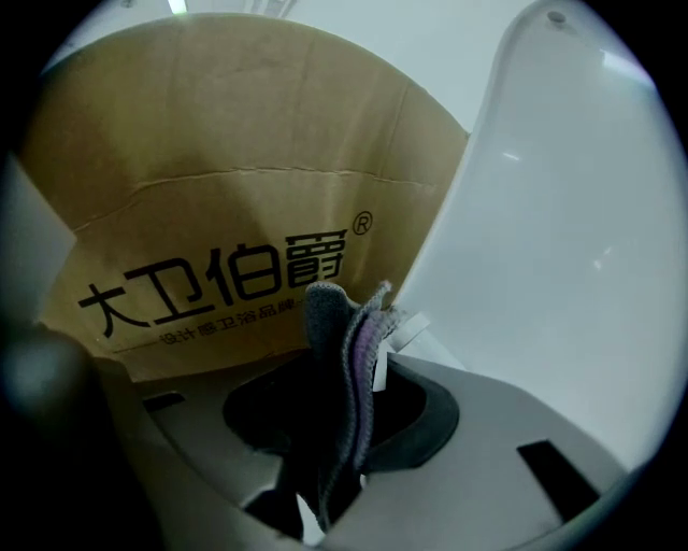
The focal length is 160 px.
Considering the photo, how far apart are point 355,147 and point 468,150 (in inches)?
4.05

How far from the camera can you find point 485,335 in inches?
3.62

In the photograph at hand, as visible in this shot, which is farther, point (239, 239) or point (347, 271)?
point (347, 271)

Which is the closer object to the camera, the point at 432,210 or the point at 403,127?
the point at 403,127

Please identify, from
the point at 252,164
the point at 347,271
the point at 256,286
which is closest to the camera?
the point at 252,164

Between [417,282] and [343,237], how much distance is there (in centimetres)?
11.0

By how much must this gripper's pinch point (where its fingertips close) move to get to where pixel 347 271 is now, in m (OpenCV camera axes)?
(0.010, -0.054, 0.138)

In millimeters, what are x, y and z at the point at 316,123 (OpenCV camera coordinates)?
(-24, -125, 106)

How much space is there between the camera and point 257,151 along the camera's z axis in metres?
0.100

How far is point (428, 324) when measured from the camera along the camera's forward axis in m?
0.128

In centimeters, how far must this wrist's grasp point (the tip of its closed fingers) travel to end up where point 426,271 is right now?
9.0

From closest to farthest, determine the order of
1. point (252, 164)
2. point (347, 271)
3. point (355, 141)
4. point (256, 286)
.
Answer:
point (252, 164), point (355, 141), point (256, 286), point (347, 271)

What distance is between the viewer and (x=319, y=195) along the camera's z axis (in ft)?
0.504

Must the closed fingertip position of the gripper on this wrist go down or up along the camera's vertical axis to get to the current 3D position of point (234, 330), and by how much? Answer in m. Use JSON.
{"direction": "down", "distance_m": 0.026}

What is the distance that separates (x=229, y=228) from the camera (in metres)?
0.124

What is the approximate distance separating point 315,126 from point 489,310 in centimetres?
19.5

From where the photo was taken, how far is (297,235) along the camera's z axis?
0.167 m

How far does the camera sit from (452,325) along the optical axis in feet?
0.368

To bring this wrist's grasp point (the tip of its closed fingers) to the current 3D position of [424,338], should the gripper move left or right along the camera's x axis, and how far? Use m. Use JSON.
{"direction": "right", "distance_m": 0.074}

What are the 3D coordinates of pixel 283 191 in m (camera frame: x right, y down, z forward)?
(-0.056, -0.074, 0.132)

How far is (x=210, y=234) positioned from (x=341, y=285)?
0.188 metres

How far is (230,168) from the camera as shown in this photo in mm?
97

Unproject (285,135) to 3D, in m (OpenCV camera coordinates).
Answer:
(-0.048, -0.110, 0.102)

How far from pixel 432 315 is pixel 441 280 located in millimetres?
32

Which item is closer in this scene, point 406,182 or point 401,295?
point 401,295

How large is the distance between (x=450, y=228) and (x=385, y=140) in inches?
4.84

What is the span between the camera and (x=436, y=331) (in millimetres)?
123
